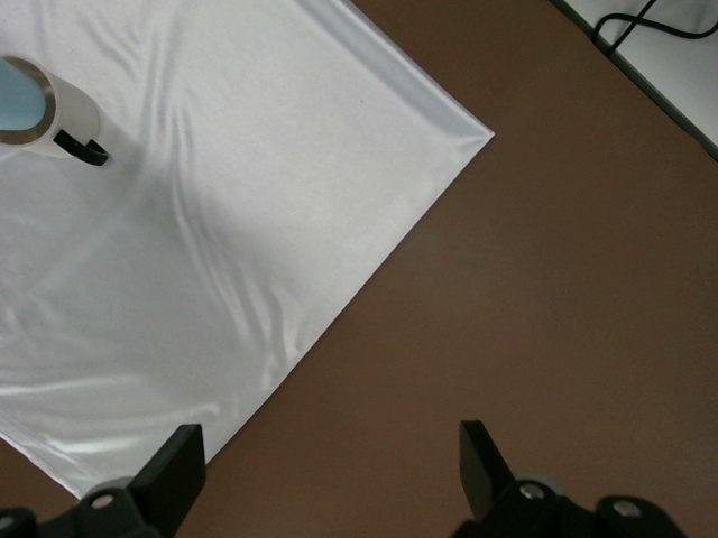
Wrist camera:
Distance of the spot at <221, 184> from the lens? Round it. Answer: The spot at <221, 184> lies at roughly 53 centimeters from the camera.
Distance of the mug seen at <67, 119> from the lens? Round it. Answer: The mug seen at <67, 119> lies at roughly 46 centimeters from the camera.
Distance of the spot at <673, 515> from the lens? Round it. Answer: The spot at <673, 515> lies at roughly 59 centimeters from the camera.
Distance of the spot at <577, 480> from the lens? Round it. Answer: The spot at <577, 480> lies at roughly 58 centimeters from the camera.
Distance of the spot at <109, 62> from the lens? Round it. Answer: The spot at <109, 62> lies at roughly 51 centimeters from the camera.
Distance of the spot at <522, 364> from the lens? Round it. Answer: The spot at <522, 364> lies at roughly 57 centimeters from the camera.
